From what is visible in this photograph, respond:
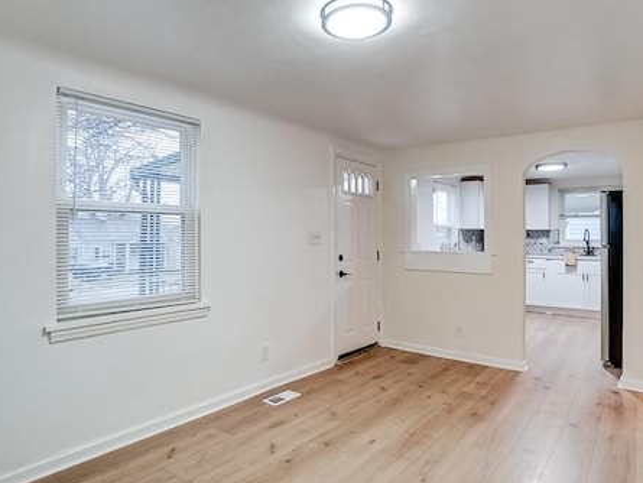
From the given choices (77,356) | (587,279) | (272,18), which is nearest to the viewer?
(272,18)

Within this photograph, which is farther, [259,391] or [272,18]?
[259,391]

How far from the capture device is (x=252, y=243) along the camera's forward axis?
3486 mm

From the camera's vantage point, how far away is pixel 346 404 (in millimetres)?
3291

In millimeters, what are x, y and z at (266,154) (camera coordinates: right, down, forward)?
(-458, -719, 3640)

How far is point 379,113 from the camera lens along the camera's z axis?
11.7 feet

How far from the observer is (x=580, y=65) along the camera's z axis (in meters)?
2.58

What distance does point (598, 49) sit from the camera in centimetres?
237

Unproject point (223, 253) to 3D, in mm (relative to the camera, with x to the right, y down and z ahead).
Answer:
(-738, 97, 3250)

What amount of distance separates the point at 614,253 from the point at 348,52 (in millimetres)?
3483

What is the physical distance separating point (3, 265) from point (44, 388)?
689mm

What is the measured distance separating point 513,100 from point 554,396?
2320 mm

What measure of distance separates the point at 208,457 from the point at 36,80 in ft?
7.45

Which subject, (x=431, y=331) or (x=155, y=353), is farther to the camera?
(x=431, y=331)

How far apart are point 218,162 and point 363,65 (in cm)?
128

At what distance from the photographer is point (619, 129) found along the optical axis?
378 cm

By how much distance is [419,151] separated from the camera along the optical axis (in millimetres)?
4867

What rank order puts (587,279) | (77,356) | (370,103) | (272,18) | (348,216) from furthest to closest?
(587,279)
(348,216)
(370,103)
(77,356)
(272,18)

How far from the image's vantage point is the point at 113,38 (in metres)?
2.23

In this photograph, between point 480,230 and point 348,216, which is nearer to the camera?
point 348,216

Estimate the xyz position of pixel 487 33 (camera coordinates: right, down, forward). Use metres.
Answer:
(0.81, -1.01, 2.19)

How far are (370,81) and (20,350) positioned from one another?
2.53 metres

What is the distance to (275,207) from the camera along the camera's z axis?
3704 mm
